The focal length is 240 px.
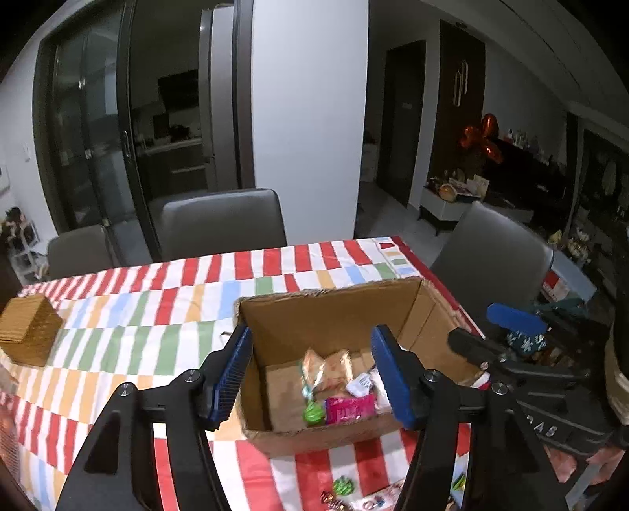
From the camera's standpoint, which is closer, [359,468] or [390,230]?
[359,468]

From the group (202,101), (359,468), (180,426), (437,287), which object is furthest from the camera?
(202,101)

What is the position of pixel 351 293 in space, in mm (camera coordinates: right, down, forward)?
(45, 30, 269)

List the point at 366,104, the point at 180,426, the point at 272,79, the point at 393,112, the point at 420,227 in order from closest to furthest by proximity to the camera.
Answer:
the point at 180,426, the point at 272,79, the point at 420,227, the point at 393,112, the point at 366,104

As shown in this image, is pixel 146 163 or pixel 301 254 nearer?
pixel 301 254

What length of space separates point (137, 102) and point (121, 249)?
243.7cm

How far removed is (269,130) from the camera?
1.057 m

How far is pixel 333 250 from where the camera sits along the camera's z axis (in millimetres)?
597

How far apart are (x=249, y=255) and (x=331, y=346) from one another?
0.335 m

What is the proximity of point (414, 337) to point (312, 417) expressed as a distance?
17.5 cm

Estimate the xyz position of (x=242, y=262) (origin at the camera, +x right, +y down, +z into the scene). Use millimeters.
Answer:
(-159, -11, 546)

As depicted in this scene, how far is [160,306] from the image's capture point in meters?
0.424

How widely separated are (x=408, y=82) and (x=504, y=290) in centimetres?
274.2

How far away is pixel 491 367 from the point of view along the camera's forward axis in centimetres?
10.2

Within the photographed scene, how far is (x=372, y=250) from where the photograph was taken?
1.963ft

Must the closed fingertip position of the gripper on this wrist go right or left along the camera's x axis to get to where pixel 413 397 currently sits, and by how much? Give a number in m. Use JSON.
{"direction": "right", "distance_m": 0.035}

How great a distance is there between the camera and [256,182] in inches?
47.74

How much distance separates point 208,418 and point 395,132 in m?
3.341

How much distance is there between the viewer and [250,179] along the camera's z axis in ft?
3.918

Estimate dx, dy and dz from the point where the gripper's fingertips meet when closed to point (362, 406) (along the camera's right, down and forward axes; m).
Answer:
(0.066, 0.143, 0.139)

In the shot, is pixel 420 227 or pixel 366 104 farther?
pixel 366 104

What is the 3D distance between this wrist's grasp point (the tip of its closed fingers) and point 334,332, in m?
0.188

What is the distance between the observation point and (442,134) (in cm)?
187.8

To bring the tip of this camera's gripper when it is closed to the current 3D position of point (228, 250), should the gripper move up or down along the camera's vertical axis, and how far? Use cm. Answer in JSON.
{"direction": "up", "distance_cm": 8.3}

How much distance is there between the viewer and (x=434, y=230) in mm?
2277

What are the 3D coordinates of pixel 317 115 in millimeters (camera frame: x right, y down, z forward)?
(33, -771, 1051)

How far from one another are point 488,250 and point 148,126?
3.911 m
